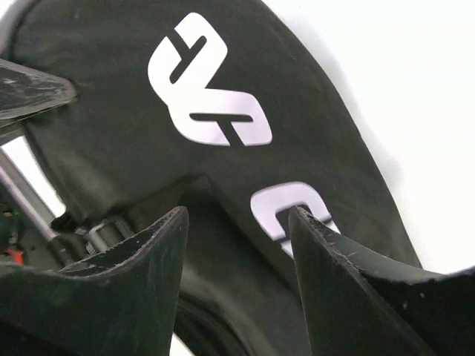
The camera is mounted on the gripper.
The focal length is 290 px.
[request] Is the thin silver shaft @ 26,194 lost if only the left half of the frame is kept?
[reply] no
[request] If a vertical line is drawn on the image halfway between the white logo @ 208,96 and the thin silver shaft @ 26,194, is the thin silver shaft @ 26,194 to its left or right?
[reply] left
[request] If the two were slid sideways, each keeping its distance from the camera, until they overlapped in the picture, which of the thin silver shaft @ 26,194 or the white logo @ 208,96 would be partly hidden?
[reply] the thin silver shaft
[request] Scrolling through this picture from its upper end, which of the white logo @ 208,96 or the thin silver shaft @ 26,194 do you come across first?
[reply] the white logo
